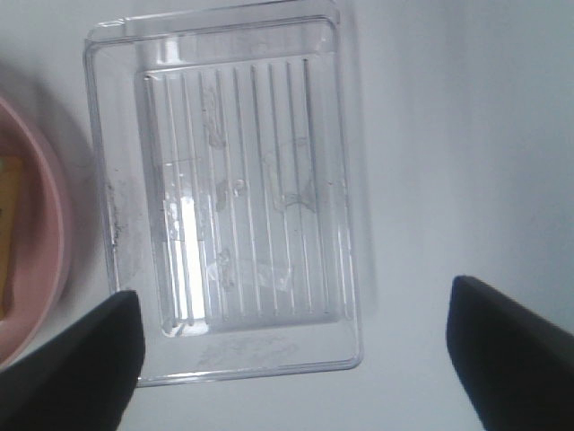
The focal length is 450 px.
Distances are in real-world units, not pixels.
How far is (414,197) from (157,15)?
7.46 inches

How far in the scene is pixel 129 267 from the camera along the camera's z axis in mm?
288

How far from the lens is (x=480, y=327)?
103 millimetres

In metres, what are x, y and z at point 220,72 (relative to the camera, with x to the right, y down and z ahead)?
(-0.041, -0.077, 0.272)

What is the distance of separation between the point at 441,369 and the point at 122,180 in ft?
0.761

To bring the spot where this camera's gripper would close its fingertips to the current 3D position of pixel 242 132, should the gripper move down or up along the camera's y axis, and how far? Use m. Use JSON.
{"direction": "up", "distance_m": 0.072}

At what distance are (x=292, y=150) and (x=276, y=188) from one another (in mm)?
25

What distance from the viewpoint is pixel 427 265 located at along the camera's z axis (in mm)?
276

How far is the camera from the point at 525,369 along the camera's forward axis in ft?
0.283

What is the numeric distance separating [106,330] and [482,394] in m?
0.086

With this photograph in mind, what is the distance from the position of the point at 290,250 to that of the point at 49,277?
151mm

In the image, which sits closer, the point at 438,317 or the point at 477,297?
the point at 477,297

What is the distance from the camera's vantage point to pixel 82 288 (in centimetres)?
28.7

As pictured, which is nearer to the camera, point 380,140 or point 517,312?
point 517,312

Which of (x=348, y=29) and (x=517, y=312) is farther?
(x=348, y=29)

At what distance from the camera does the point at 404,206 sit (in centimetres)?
27.3

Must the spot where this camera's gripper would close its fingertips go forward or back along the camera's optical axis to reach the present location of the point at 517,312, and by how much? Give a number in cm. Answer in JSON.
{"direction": "back", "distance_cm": 2.4}

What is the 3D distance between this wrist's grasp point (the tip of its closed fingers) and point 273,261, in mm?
162

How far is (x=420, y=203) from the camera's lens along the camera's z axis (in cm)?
27.3

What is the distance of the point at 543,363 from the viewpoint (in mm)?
81

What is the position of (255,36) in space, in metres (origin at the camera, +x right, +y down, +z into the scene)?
(-0.019, -0.096, 0.267)

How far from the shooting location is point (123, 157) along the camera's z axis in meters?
0.283

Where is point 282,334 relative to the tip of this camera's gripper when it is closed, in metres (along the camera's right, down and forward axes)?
(-0.003, 0.054, 0.165)

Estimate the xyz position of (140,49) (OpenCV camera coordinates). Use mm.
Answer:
(-89, -90, 272)

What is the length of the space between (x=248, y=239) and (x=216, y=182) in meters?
0.041
